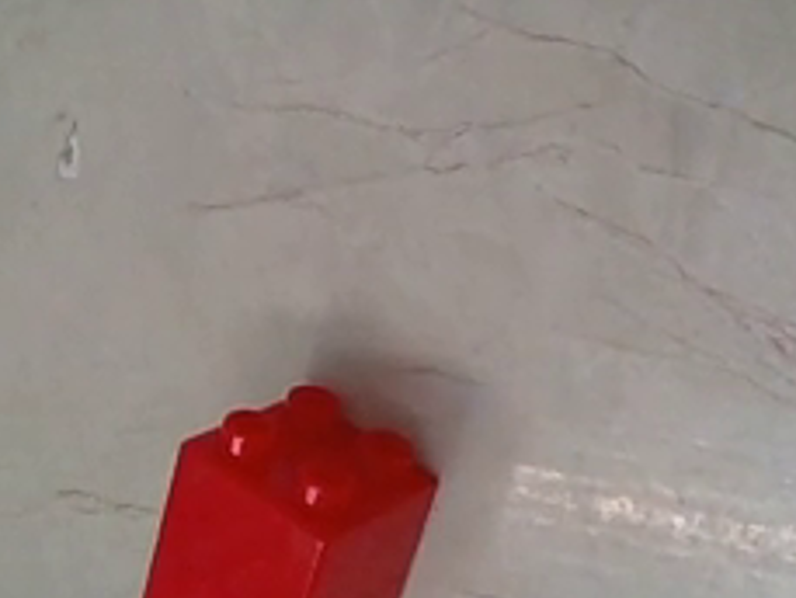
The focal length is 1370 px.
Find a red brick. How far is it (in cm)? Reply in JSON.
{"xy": [286, 561], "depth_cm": 21.1}
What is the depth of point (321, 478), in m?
0.21
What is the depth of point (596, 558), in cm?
21.8
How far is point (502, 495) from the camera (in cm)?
22.6
